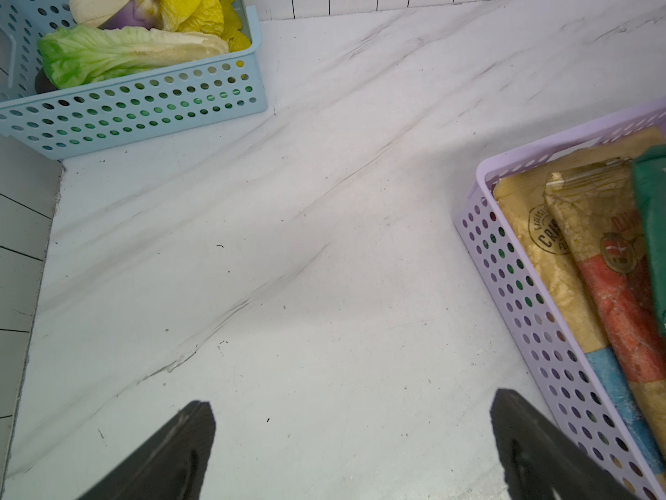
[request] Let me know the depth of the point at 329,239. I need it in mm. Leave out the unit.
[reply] 307
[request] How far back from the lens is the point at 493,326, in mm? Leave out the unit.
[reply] 283
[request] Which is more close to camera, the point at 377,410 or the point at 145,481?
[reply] point at 145,481
